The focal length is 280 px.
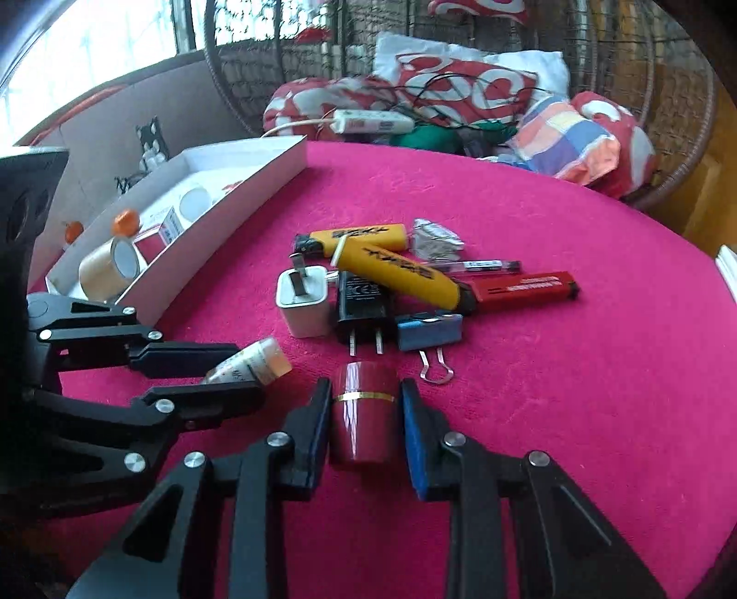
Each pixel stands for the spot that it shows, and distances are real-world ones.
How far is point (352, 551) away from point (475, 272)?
16.5cm

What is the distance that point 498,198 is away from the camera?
0.235m

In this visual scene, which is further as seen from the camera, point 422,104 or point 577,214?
point 422,104

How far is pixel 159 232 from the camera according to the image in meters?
0.189

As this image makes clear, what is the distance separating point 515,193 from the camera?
0.794ft

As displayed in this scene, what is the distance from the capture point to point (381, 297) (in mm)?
138

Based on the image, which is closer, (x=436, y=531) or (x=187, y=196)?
(x=436, y=531)

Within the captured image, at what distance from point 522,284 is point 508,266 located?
0.021 m

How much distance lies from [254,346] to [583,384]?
169 mm

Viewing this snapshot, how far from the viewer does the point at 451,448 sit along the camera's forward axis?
0.072 m

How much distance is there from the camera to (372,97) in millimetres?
477

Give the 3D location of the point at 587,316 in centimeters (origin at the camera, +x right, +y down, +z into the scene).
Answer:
(14.3, 0.4, 14.3)

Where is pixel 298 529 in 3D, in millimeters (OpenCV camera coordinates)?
(-29, 92, 91)

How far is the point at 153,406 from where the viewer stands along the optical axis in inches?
3.01

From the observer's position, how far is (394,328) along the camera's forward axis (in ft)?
0.444

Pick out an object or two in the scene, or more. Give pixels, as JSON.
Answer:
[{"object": "gold band", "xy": [365, 395]}]

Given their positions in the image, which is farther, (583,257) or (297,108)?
(297,108)

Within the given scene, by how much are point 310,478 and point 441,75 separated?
81.0 cm
